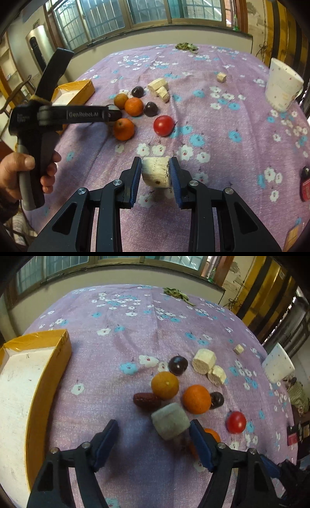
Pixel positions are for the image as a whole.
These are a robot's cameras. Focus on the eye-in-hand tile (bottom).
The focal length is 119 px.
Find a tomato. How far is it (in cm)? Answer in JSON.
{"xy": [236, 422], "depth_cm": 12.1}
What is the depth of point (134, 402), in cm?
12.9
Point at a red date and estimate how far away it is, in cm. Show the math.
Pixel: (146, 400)
Endpoints: (133, 402), (161, 402)
Size in the image = 161 - 133 = 28 px
Actual size ≈ 3.1 cm
Distance from the camera = focal length * actual size / size in the image = 119 * 3.1 / 28 = 13.2 cm
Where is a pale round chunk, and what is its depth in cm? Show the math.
Pixel: (170, 423)
Endpoints: (155, 430), (185, 412)
Size in the image = sqrt((185 - 155)^2 + (430 - 412)^2) = 35 px
Actual size ≈ 3.1 cm
Distance from the camera = focal length * actual size / size in the image = 119 * 3.1 / 35 = 10.5 cm
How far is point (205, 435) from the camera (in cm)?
8.0
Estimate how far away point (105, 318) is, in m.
0.211
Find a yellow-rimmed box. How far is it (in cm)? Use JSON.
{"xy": [64, 349], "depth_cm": 12.5}
